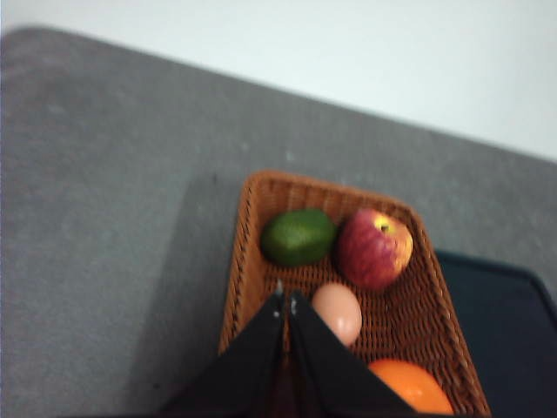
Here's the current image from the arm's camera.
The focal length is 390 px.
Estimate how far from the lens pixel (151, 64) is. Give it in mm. about 634mm
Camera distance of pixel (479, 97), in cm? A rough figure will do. about 71cm
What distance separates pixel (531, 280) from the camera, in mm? about 500mm
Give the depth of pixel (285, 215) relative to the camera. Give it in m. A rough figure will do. about 0.38m
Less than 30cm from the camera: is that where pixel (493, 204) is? no
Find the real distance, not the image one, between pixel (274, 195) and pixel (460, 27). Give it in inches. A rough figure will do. about 17in
